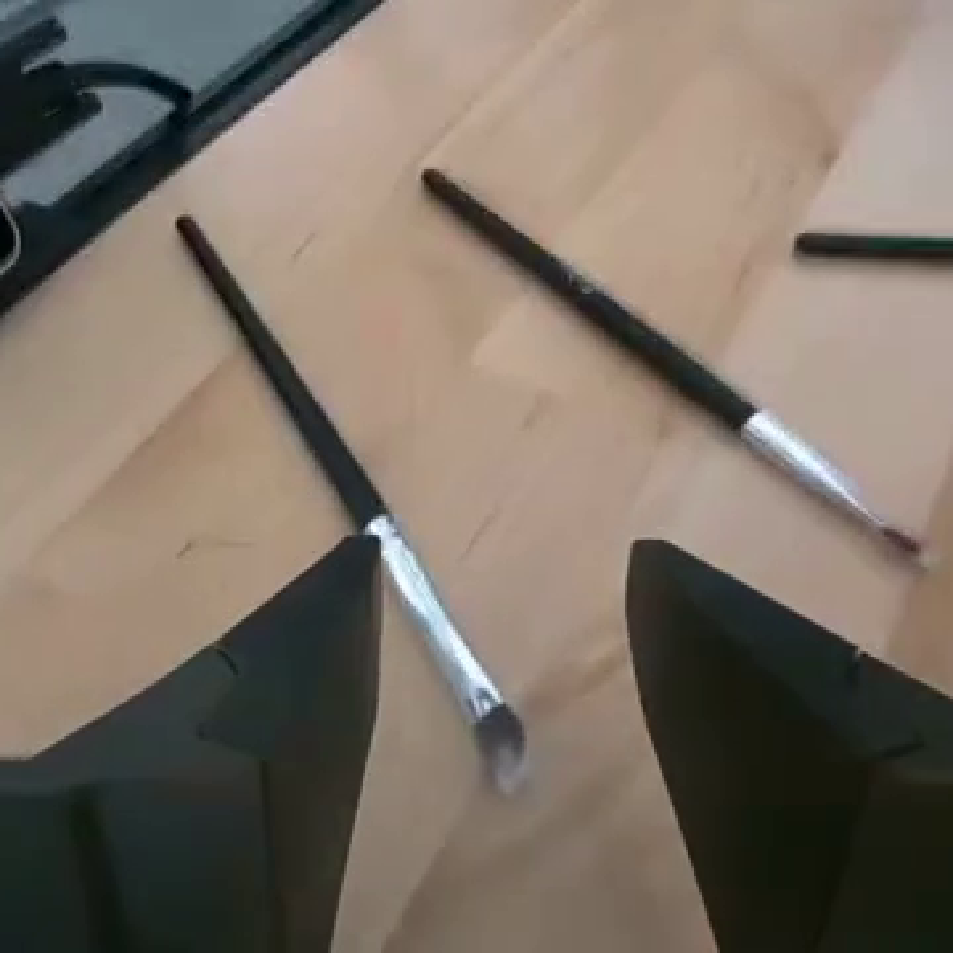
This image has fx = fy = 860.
which way to nudge the arm for the thin paintbrush at (766, 435), left or right -> right
Next target the silver ferrule at (477, 692): what gripper-frame move gets the fingertips there (mm)? -> left by 4mm, down by 24mm, forward by 22mm
State the up/down offset of the thin paintbrush at (766, 435) from the gripper's pointing line in the tool frame. Measure in mm. -> up by 7mm
What's the along-axis gap between the gripper tips and the thin paintbrush at (766, 435) (mm)? -> 58mm
